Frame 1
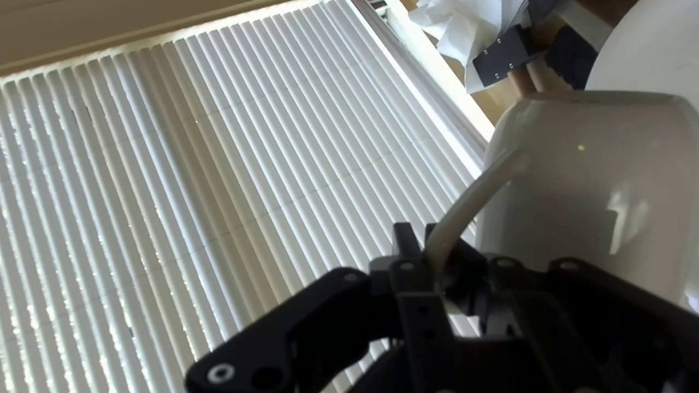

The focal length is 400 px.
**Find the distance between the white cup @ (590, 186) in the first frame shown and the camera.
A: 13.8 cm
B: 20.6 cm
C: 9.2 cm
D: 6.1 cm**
A: 13.8 cm

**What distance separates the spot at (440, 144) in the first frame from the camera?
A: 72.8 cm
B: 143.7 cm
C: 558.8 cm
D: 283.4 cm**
A: 72.8 cm

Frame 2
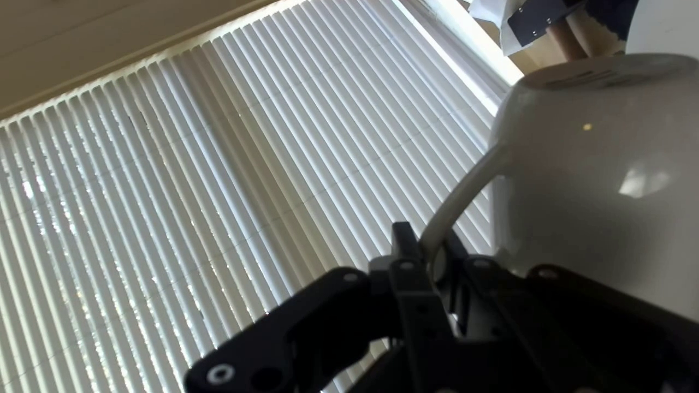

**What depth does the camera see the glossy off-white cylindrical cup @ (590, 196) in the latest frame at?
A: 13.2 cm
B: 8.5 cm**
A: 13.2 cm

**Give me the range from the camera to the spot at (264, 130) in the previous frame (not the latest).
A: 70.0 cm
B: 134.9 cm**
A: 70.0 cm

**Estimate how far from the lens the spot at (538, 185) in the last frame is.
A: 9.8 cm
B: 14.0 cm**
B: 14.0 cm

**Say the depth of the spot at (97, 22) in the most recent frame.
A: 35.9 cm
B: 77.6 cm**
B: 77.6 cm

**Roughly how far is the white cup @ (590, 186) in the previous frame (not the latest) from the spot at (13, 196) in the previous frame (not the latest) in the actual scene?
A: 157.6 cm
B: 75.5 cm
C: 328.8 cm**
B: 75.5 cm

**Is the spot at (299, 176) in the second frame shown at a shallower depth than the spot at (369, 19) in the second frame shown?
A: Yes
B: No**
A: Yes

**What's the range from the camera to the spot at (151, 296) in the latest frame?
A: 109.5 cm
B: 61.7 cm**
B: 61.7 cm

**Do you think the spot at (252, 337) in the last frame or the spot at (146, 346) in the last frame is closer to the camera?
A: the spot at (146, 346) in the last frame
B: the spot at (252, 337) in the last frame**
B: the spot at (252, 337) in the last frame

